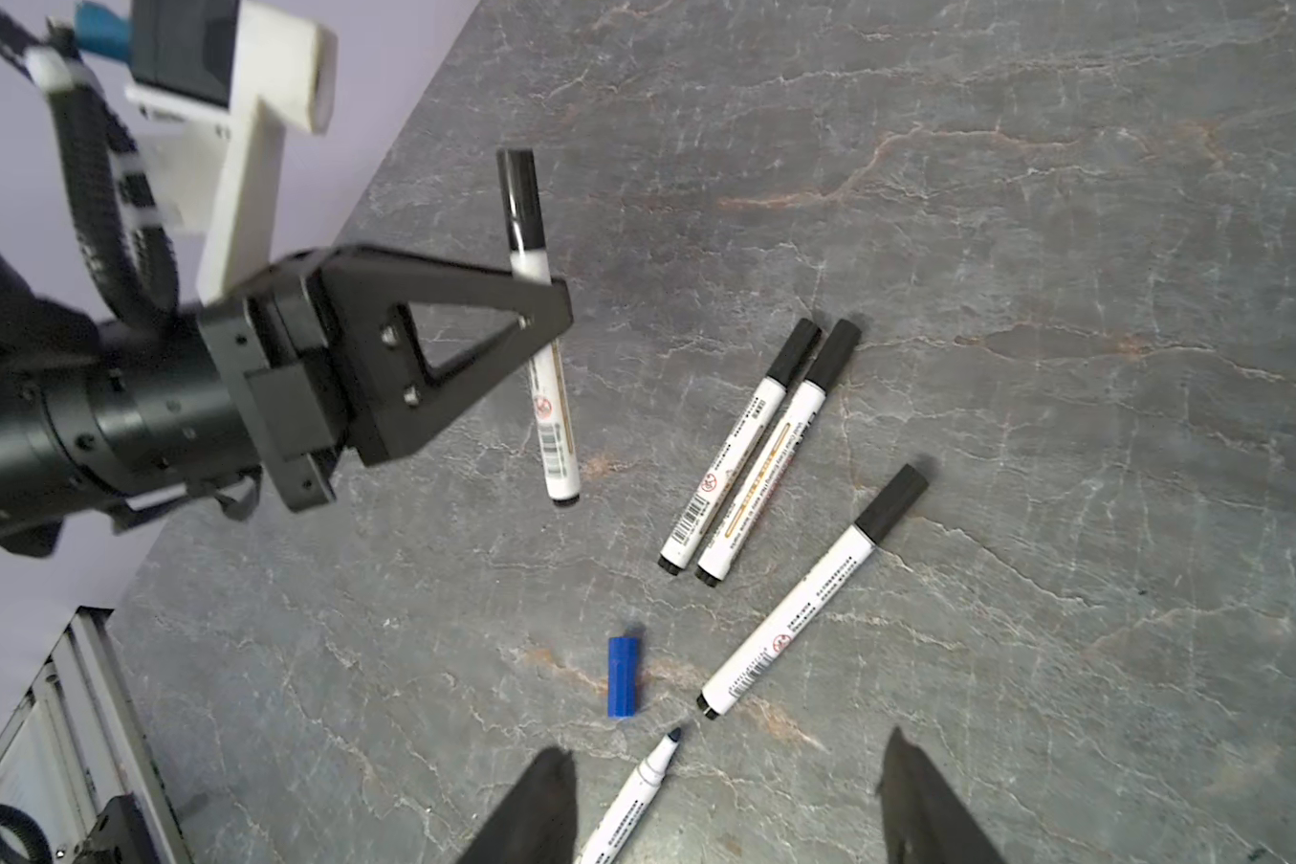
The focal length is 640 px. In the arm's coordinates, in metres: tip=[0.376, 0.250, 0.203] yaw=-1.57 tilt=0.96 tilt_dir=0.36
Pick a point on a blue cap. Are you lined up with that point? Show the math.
Blue cap: at (623, 677)
Where the gripper would land if lowered vertically: (939, 741)
Gap right in the picture ≈ -0.143 m
Gap up in the picture ≈ 0.025 m
Picture right, in the arm's axes = (cos(yaw), sin(yaw)) = (cos(-1.57), sin(-1.57)) = (0.001, -1.000)
Picture up, in the arm's axes = (-sin(yaw), cos(yaw)) = (1.000, 0.001)
Move = gap right · picture right + gap up · picture up = -0.143 · (0.001, -1.000) + 0.025 · (1.000, 0.001) = (0.025, 0.143) m
Goal = tip + move = (0.376, 0.250) + (0.025, 0.143) = (0.401, 0.393) m
Length of the move = √(0.025² + 0.143²) = 0.145 m
Lined up (within 0.02 m)? 0.145 ≥ 0.02, so no
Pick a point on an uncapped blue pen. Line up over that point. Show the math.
Uncapped blue pen: at (625, 818)
Where the gripper would land if lowered vertically: (939, 741)
Gap right in the picture ≈ -0.139 m
Gap up in the picture ≈ -0.030 m
Picture right, in the arm's axes = (cos(yaw), sin(yaw)) = (cos(-1.57), sin(-1.57)) = (0.001, -1.000)
Picture up, in the arm's axes = (-sin(yaw), cos(yaw)) = (1.000, 0.001)
Move = gap right · picture right + gap up · picture up = -0.139 · (0.001, -1.000) + (-0.030) · (1.000, 0.001) = (-0.030, 0.139) m
Goal = tip + move = (0.376, 0.250) + (-0.030, 0.139) = (0.346, 0.389) m
Length of the move = √((-0.030)² + 0.139²) = 0.142 m
Lined up before moving (within 0.02 m)? 0.142 ≥ 0.02, so no
